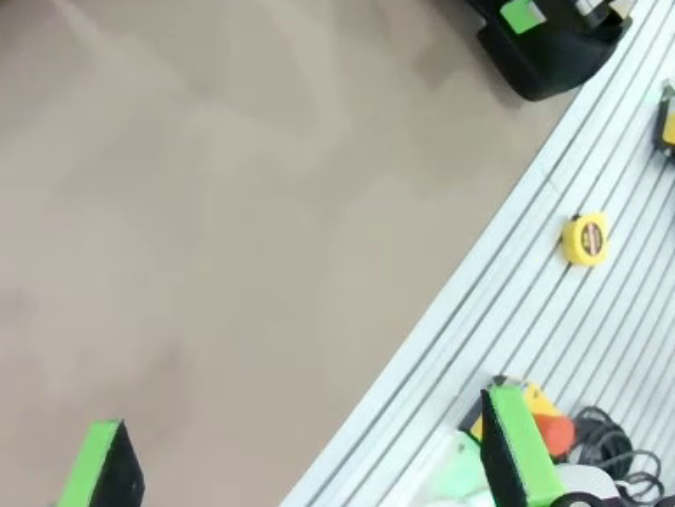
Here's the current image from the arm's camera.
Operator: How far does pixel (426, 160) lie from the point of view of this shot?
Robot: 464 mm
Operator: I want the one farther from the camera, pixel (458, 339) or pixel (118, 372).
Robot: Pixel (458, 339)
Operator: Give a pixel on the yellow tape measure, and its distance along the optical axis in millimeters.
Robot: (586, 239), 706 mm
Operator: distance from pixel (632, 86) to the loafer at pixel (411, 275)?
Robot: I can't spot any loafer.
